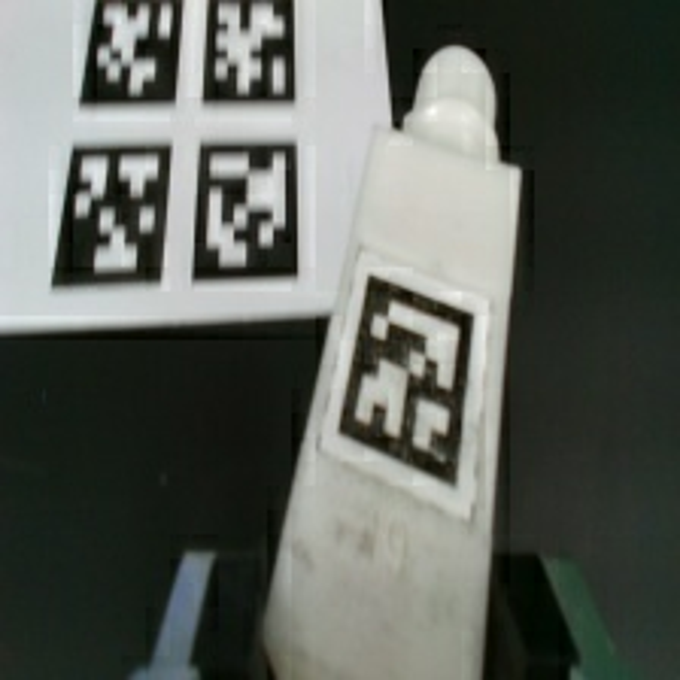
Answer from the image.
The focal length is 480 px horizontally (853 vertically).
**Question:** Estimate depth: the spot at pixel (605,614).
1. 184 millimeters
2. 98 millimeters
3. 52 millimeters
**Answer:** 1. 184 millimeters

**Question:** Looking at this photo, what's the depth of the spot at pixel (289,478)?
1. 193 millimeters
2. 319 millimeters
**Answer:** 1. 193 millimeters

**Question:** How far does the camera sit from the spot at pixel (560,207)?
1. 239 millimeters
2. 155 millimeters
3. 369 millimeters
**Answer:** 1. 239 millimeters

